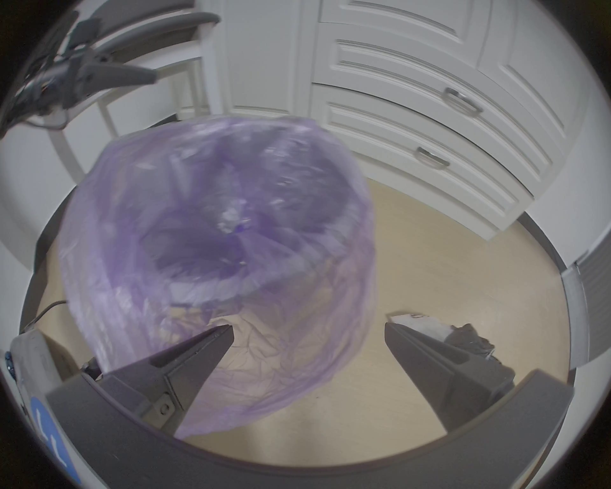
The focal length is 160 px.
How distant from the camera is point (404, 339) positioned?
0.229 ft

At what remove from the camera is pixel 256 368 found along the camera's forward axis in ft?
0.762

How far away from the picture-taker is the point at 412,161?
1.370 feet

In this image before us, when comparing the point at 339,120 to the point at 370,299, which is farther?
the point at 339,120

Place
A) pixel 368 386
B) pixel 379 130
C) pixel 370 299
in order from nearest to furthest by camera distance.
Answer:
pixel 368 386 → pixel 370 299 → pixel 379 130

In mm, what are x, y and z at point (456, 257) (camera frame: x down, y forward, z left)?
(36, 394, -460)

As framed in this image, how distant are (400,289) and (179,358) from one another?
39.1 centimetres

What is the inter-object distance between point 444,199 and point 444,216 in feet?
0.228

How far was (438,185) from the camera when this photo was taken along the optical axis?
426 millimetres

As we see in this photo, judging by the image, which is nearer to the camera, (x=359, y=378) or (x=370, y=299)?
(x=359, y=378)

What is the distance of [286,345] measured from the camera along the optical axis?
0.823ft

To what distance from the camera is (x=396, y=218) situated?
451 millimetres

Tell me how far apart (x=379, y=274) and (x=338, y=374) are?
0.723ft

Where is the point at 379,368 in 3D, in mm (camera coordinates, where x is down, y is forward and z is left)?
(225, 242, -134)

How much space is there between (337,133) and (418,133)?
245mm

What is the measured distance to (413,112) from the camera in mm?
311

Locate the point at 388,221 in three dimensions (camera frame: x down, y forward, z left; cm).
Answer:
(-6.8, 44.1, -23.9)

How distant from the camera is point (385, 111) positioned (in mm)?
347

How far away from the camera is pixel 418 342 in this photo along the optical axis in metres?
0.060

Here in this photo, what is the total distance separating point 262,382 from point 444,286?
0.461m

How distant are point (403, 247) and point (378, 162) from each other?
290 mm

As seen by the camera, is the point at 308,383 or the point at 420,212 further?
the point at 420,212

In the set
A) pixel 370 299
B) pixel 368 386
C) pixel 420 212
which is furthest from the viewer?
pixel 420 212
